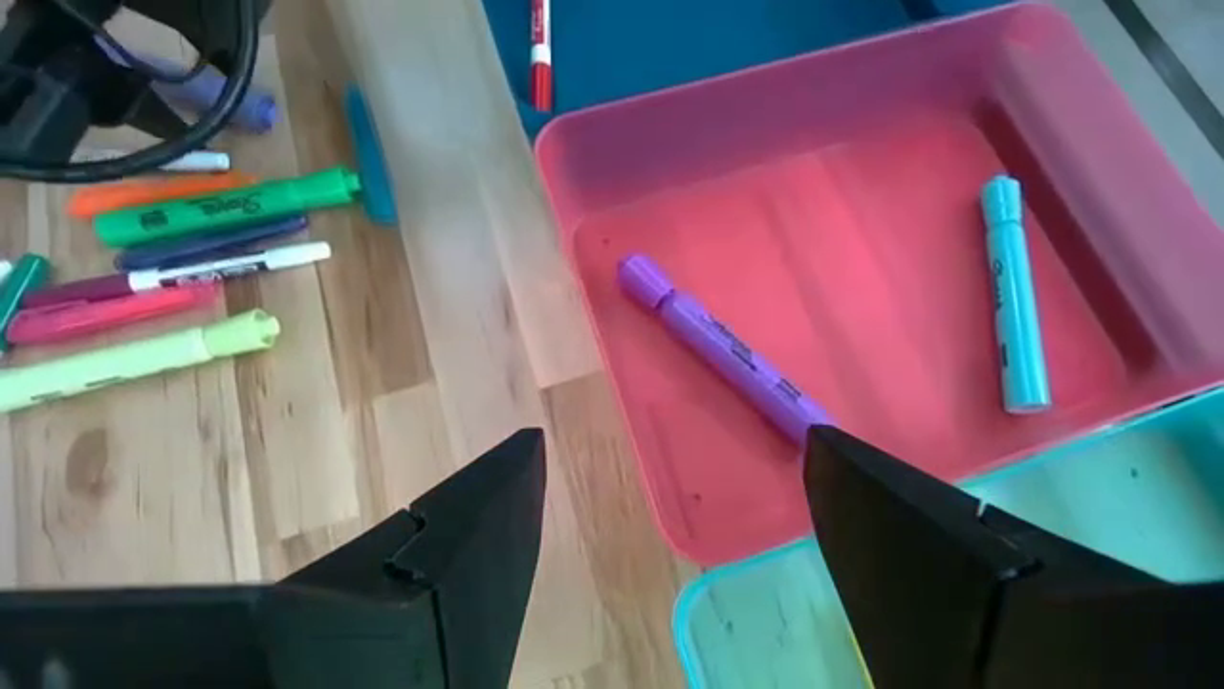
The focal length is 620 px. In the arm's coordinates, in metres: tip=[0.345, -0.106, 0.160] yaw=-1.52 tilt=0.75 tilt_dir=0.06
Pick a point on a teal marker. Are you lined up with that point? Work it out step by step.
Teal marker: at (1012, 297)
Where the gripper would land, going straight down: (653, 536)
Offset right in the image: about 0.171 m
Offset up in the image: about 0.105 m
Image right, in the arm's axes = (cos(yaw), sin(yaw)) = (cos(-1.52), sin(-1.52)) = (0.051, -0.999)
Image up, in the arm's axes = (-sin(yaw), cos(yaw)) = (0.999, 0.051)
Move = offset right * image right + offset up * image up = 0.171 * (0.051, -0.999) + 0.105 * (0.999, 0.051) = (0.114, -0.165) m
Target = tip + move = (0.345, -0.106) + (0.114, -0.165) = (0.459, -0.271) m
Length of the move = sqrt(0.114^2 + (-0.165)^2) = 0.201 m
Lined up (within 0.02 m)? 0.201 >= 0.02, so no
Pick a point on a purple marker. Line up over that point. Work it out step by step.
Purple marker: at (727, 355)
Where the gripper would land, going straight down: (653, 536)
Offset right in the image: about 0.034 m
Offset up in the image: about 0.076 m
Image right, in the arm's axes = (cos(yaw), sin(yaw)) = (cos(-1.52), sin(-1.52)) = (0.051, -0.999)
Image up, in the arm's axes = (-sin(yaw), cos(yaw)) = (0.999, 0.051)
Move = offset right * image right + offset up * image up = 0.034 * (0.051, -0.999) + 0.076 * (0.999, 0.051) = (0.078, -0.030) m
Target = tip + move = (0.345, -0.106) + (0.078, -0.030) = (0.423, -0.136) m
Length of the move = sqrt(0.078^2 + (-0.030)^2) = 0.084 m
Lined up to begin with (within 0.02 m)? 0.084 >= 0.02, so no
